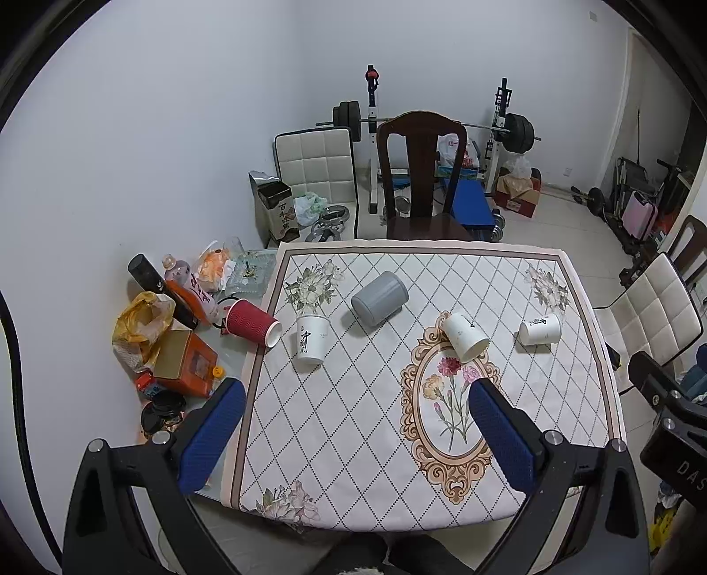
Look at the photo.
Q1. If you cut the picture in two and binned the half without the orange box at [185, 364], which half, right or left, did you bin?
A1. Right

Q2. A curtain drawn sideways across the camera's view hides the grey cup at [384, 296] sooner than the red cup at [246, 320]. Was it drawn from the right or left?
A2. Right

